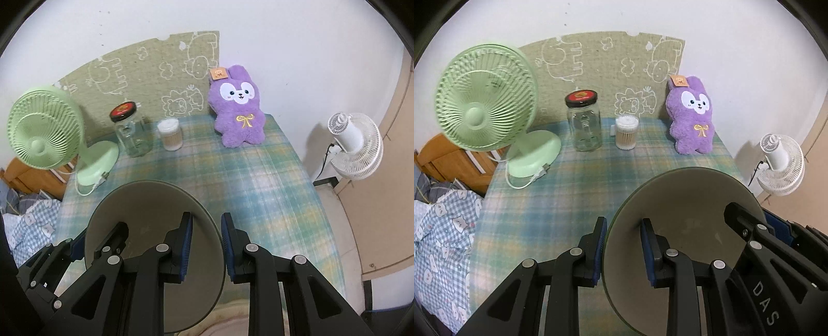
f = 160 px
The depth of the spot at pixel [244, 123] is 364 millimeters.
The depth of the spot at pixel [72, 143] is 247 millimeters.
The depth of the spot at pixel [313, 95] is 443 millimeters.
